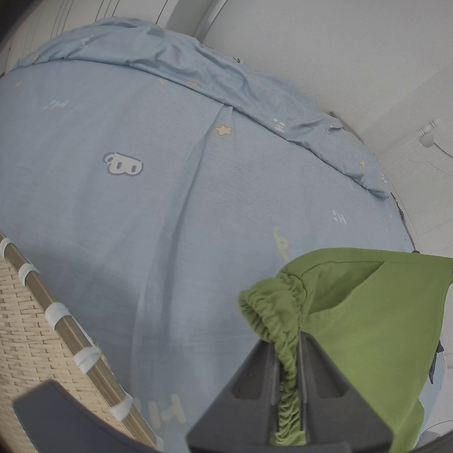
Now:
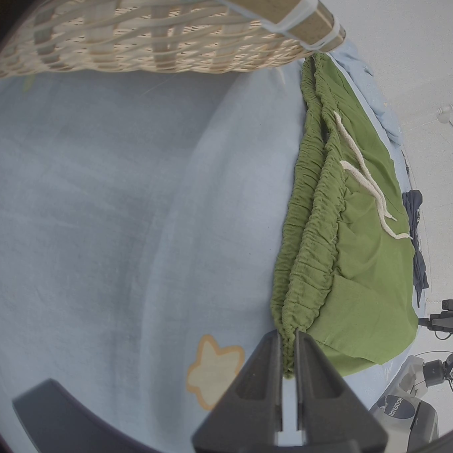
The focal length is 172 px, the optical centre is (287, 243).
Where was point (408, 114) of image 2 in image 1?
[388, 145]
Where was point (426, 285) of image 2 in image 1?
[440, 350]
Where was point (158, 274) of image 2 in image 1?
moved
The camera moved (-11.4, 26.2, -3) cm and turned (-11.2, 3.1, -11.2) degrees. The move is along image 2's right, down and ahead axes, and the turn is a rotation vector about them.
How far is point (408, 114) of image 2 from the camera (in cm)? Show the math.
Same point in image 1: (388, 145)
Lens distortion: too large to triangulate
Estimated depth ≈ 105.2 cm
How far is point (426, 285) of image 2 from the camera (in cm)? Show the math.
Same point in image 1: (440, 350)
Lens distortion: too large to triangulate
Estimated depth ≈ 65.0 cm
